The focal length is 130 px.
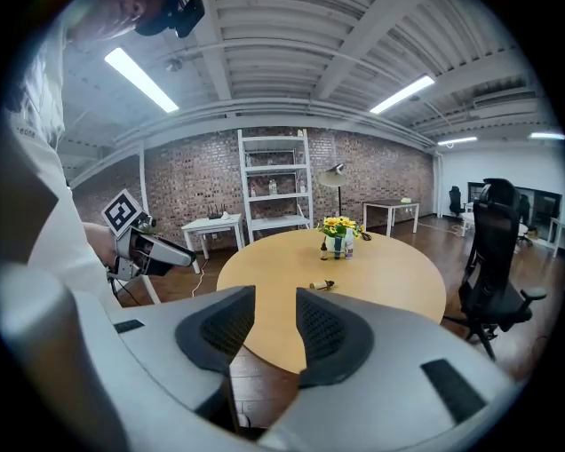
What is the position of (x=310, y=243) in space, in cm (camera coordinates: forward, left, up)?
(82.1, -17.4, -11.1)

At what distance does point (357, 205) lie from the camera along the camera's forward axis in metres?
2.939

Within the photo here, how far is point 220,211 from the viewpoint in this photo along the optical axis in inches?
96.39

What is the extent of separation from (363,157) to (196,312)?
147.42 inches

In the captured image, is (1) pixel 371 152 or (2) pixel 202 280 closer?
(2) pixel 202 280

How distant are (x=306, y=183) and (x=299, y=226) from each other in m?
0.901

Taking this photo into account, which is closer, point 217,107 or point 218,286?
point 218,286

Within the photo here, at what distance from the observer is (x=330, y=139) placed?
2.516 meters

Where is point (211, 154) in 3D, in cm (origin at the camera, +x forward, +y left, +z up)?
(217.2, 134.7, 137.0)

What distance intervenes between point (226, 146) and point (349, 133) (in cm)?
275.3

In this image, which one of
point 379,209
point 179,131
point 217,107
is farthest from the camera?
point 379,209

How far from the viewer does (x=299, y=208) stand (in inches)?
100.79

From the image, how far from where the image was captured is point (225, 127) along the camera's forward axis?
207.0 centimetres

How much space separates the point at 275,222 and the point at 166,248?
199.1cm

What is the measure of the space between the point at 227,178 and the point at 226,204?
20.20 inches

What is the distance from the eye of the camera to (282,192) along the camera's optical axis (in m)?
2.562

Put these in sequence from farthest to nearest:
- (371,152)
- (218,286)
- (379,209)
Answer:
(379,209) → (371,152) → (218,286)

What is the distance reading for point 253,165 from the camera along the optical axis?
2.353m

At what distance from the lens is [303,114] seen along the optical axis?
7.406 ft

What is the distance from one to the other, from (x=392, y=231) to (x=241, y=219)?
3.611 m

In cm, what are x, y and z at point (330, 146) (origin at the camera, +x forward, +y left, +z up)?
(254.6, -104.0, 170.1)

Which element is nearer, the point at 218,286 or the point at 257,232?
the point at 218,286

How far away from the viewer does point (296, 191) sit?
2597 mm
